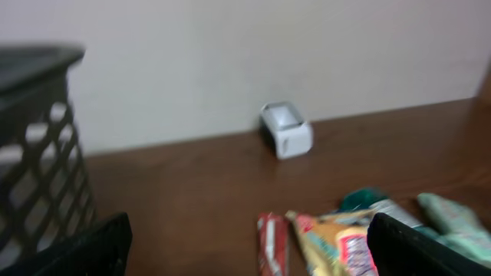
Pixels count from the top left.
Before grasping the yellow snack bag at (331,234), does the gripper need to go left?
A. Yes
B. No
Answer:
B.
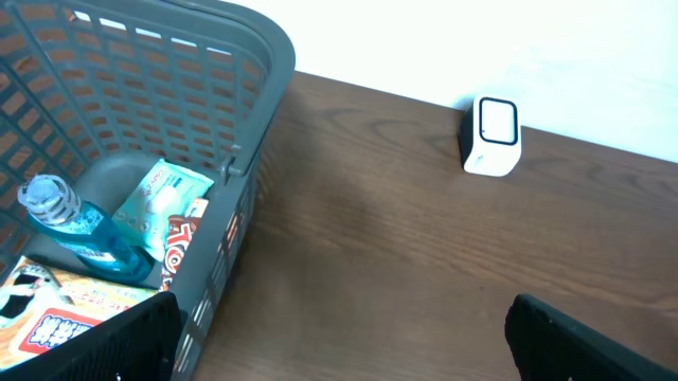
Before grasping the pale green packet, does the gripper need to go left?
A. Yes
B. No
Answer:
A.
